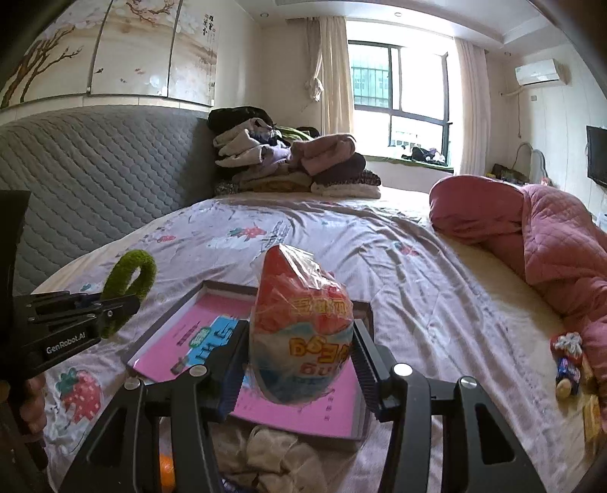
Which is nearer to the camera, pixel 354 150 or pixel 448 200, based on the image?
pixel 448 200

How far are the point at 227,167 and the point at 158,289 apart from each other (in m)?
1.066

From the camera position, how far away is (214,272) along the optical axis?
48.7 centimetres

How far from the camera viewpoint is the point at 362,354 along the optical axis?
3.40 inches

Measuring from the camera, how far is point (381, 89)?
100.86 inches

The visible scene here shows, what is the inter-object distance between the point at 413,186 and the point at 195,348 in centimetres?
294.7

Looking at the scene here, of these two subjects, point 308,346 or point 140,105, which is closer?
point 308,346

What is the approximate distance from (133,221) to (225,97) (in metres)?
1.630

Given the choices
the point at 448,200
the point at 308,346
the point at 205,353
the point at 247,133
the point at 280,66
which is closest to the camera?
the point at 308,346

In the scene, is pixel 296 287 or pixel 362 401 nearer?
pixel 296 287

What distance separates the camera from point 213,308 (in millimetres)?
385

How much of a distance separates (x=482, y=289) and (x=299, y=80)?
290.1 cm

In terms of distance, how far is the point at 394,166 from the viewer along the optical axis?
2.505m

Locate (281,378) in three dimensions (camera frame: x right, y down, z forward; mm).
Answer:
(-8, 47, 89)

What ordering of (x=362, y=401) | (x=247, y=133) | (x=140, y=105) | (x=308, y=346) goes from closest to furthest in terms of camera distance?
(x=308, y=346) → (x=362, y=401) → (x=140, y=105) → (x=247, y=133)

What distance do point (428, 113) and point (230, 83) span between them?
2.777 metres

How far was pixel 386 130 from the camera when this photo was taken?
285.9cm

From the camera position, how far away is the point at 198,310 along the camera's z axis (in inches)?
14.87

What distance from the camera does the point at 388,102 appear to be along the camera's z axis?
263.5 centimetres

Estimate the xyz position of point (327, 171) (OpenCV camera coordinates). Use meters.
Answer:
(0.139, -0.502, 1.176)

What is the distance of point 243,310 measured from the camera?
0.382m

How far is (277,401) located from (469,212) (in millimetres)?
828

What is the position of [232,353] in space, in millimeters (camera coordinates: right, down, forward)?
(-27, 34, 83)
